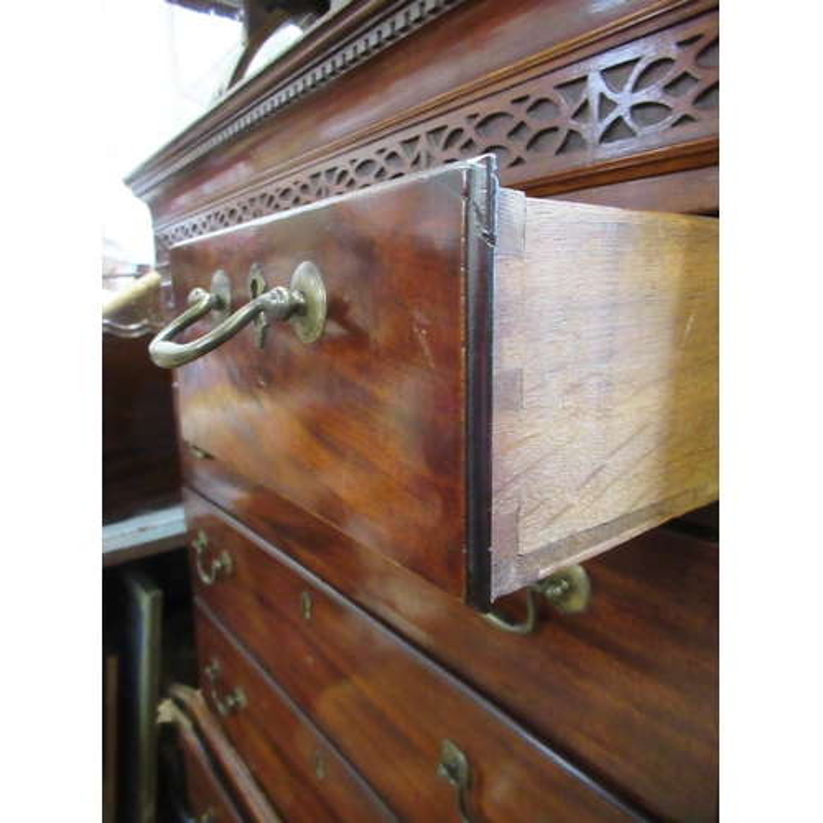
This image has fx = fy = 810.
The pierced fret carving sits 62.9 cm from the camera.
